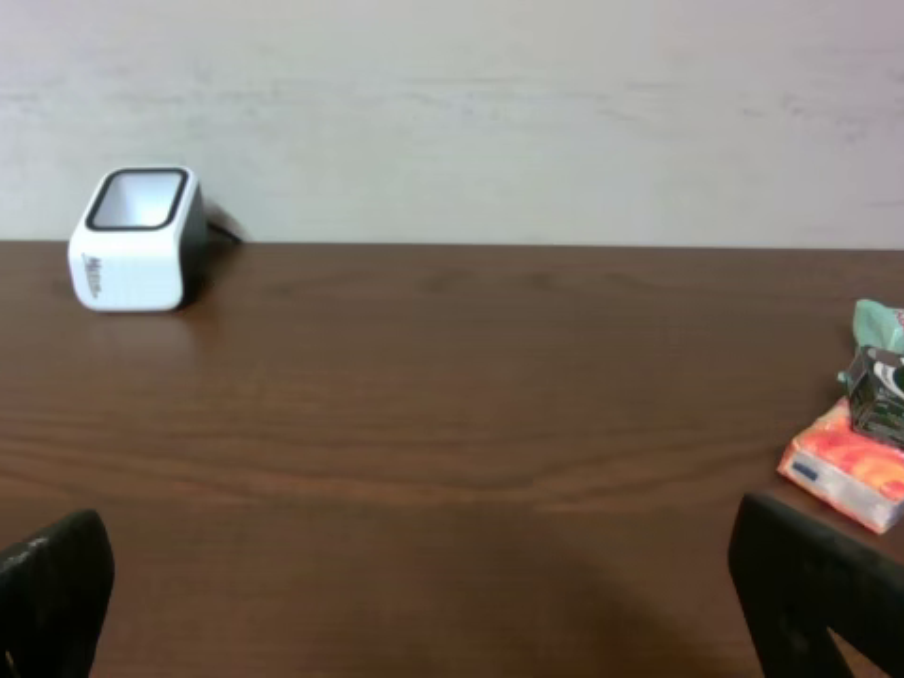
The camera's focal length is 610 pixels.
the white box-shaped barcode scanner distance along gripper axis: 379 mm
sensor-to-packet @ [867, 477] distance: 300 mm
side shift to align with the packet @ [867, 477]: 227 mm to the right
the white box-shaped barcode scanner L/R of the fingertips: Left
